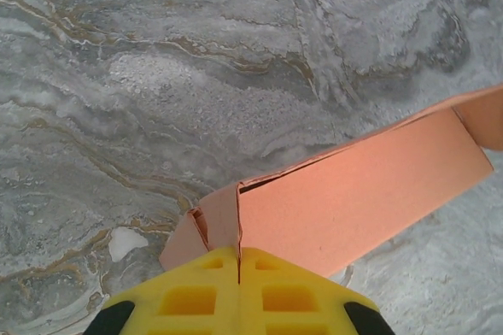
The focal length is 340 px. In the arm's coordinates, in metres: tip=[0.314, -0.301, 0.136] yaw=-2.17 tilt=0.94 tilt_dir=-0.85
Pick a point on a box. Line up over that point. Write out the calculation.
Box: pixel (358, 193)
Spot straight below the gripper: (173, 287)
Error right in the image ≈ 0.058 m
Error up in the image ≈ 0.031 m
Image right, in the arm's axes = (cos(yaw), sin(yaw)) = (cos(-2.17), sin(-2.17)) = (-0.564, -0.826)
Image up, in the arm's axes = (-sin(yaw), cos(yaw)) = (0.826, -0.564)
Move = error right × image right + error up × image up = 0.058 × (-0.564, -0.826) + 0.031 × (0.826, -0.564) = (-0.007, -0.065) m
New position = tip + move = (0.314, -0.301) + (-0.007, -0.065) = (0.307, -0.366) m
Distance to move = √((-0.007)² + (-0.065)²) = 0.065 m
Lined up before the move (within 0.02 m)? 0.065 ≥ 0.02, so no
